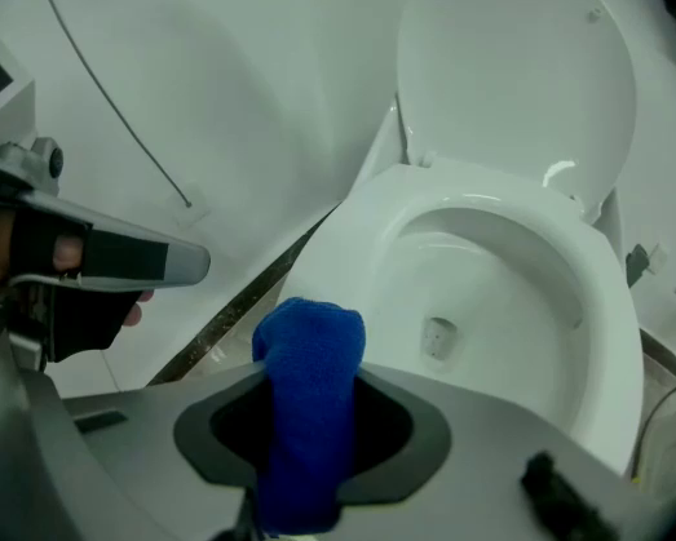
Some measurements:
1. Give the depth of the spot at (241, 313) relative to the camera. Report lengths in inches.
Approximately 24.5in.
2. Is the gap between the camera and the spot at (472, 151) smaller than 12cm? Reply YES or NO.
NO
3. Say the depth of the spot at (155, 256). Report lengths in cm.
Somewhere near 6.6cm.
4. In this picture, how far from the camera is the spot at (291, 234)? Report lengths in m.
0.738m or so.
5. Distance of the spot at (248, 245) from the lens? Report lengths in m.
About 0.588m from the camera.
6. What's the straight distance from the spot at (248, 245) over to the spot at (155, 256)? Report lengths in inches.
Straight line: 22.3in.
